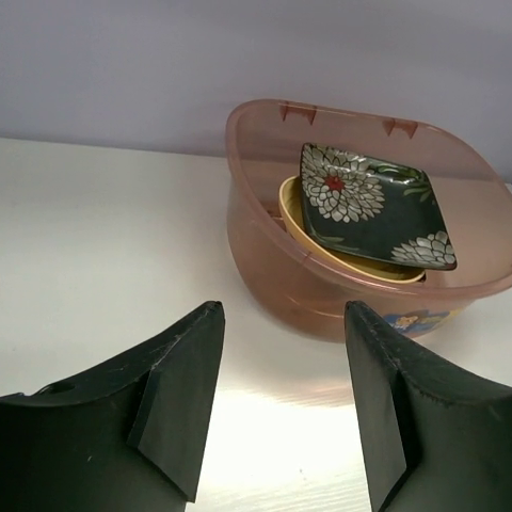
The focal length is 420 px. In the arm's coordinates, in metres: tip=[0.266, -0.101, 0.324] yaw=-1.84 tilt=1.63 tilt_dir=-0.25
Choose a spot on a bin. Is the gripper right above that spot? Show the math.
Bin: pixel (274, 267)
Going straight down, the gripper lands at: (193, 507)
Offset right in the image ~ 0.045 m
Offset up in the image ~ 0.221 m
Image right, in the arm's axes = (cos(yaw), sin(yaw)) = (cos(-1.84), sin(-1.84)) = (-0.266, -0.964)
Image up, in the arm's axes = (-sin(yaw), cos(yaw)) = (0.964, -0.266)
Move = offset right * image right + offset up * image up = 0.045 * (-0.266, -0.964) + 0.221 * (0.964, -0.266) = (0.201, -0.102) m
Target = tip + move = (0.266, -0.101) + (0.201, -0.102) = (0.467, -0.203) m
Length of the move = sqrt(0.201**2 + (-0.102)**2) = 0.225 m
Lined up (within 0.02 m)? 0.225 >= 0.02, so no
